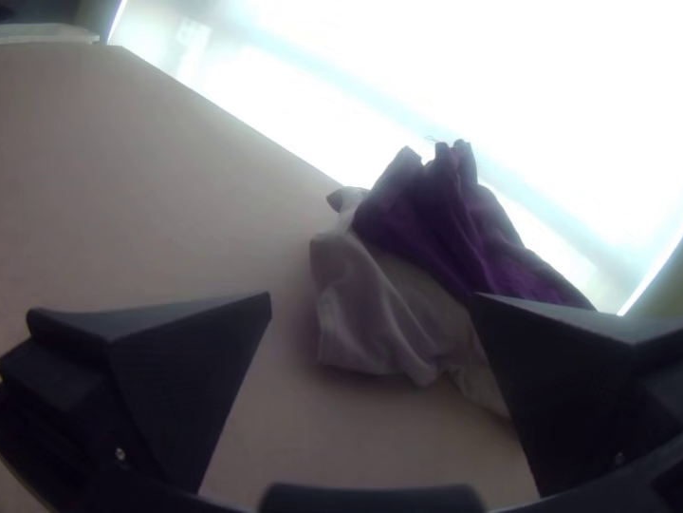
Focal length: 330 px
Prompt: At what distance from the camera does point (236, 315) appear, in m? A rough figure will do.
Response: 0.09 m

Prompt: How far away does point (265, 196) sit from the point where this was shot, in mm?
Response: 407 mm

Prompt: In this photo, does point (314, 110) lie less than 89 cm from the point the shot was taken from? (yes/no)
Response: yes

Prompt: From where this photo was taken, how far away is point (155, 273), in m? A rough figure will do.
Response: 0.23 m

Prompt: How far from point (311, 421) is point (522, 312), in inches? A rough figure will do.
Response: 7 in

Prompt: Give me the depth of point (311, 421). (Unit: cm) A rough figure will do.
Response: 20 cm

